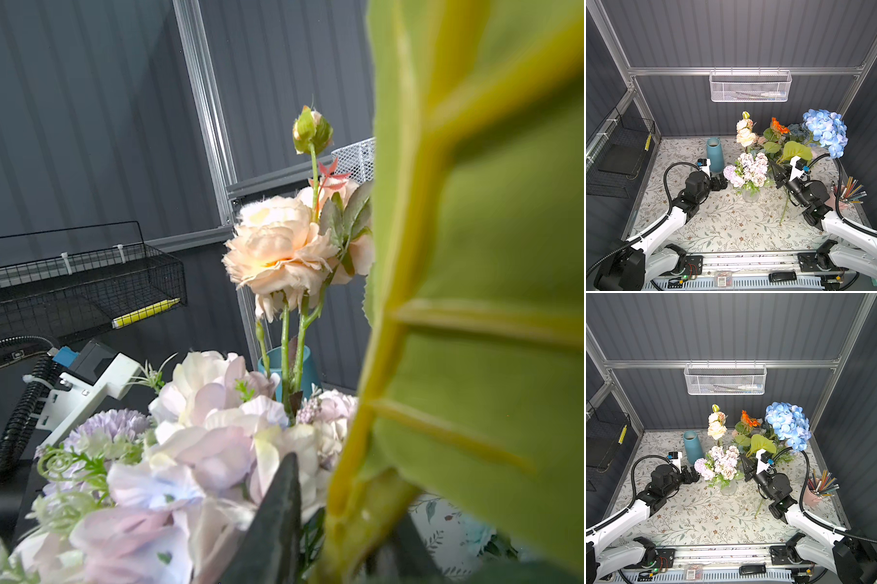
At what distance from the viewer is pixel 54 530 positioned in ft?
0.48

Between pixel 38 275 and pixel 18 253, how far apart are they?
0.139 ft

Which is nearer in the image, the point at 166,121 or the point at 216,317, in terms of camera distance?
the point at 166,121

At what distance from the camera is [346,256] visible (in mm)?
217

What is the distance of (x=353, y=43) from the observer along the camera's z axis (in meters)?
0.54

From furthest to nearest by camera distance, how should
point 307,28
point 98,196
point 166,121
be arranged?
1. point 166,121
2. point 98,196
3. point 307,28

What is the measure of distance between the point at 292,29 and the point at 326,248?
0.61 m

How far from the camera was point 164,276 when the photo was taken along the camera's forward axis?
29.63 inches

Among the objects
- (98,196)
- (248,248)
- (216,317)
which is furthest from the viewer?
(216,317)

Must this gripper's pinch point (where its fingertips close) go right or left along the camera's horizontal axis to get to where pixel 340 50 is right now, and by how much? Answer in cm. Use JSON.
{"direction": "right", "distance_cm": 7.6}

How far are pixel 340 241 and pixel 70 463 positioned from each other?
0.18 meters

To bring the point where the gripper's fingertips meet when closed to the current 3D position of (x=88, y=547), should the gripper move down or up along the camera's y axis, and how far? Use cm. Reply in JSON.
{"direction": "down", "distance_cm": 3.0}

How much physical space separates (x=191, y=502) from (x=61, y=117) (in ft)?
2.43

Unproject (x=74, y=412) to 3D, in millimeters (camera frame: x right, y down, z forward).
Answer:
(-167, 88, 283)

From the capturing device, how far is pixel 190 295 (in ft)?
2.71

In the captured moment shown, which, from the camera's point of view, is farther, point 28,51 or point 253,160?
point 253,160

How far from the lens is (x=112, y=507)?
12.1 cm

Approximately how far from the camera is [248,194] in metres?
0.81

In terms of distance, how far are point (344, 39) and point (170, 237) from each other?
513 mm

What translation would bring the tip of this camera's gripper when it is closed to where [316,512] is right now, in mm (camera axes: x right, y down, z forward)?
(-3, 16, 8)

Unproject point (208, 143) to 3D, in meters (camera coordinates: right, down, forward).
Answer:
(-0.198, -0.340, 0.827)

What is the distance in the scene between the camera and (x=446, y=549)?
1.193ft

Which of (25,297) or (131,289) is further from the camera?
(131,289)

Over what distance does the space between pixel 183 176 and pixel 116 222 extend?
0.586 ft

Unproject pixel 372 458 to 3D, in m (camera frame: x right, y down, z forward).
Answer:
(0.017, 0.032, 0.067)

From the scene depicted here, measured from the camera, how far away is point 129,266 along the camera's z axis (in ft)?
2.33

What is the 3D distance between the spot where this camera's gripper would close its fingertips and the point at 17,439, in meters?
0.29
